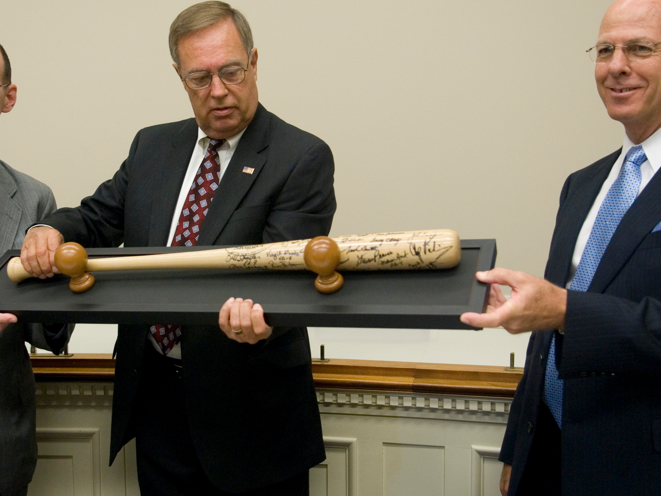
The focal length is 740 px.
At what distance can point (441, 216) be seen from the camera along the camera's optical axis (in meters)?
4.20

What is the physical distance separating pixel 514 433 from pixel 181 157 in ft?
3.70

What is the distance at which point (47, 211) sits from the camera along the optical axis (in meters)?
2.08

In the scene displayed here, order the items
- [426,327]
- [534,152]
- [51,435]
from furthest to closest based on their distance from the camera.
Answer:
1. [534,152]
2. [51,435]
3. [426,327]

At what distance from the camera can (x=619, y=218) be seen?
165cm

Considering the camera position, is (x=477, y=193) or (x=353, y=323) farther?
(x=477, y=193)

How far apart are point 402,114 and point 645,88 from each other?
102 inches

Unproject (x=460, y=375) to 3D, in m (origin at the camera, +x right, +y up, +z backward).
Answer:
(0.38, -0.37, -2.21)

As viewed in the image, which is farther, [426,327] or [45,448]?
[45,448]

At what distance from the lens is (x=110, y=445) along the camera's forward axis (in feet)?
7.09

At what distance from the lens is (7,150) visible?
4380mm

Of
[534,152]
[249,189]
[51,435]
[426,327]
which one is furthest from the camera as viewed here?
[534,152]

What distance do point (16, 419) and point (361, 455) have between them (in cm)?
101

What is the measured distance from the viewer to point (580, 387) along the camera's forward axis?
5.20ft

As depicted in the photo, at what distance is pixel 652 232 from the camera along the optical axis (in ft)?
5.03

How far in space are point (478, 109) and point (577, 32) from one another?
0.63 metres

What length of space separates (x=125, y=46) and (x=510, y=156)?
229cm

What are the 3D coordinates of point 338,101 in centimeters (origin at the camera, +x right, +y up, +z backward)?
(4, 83, -419)

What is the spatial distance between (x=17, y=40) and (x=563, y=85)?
3128 millimetres

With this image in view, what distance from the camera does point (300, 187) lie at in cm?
190

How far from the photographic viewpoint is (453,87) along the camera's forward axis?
13.5 feet

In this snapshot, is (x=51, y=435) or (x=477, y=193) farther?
(x=477, y=193)

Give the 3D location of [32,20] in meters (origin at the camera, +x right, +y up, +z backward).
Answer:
(-1.76, 1.34, -4.25)
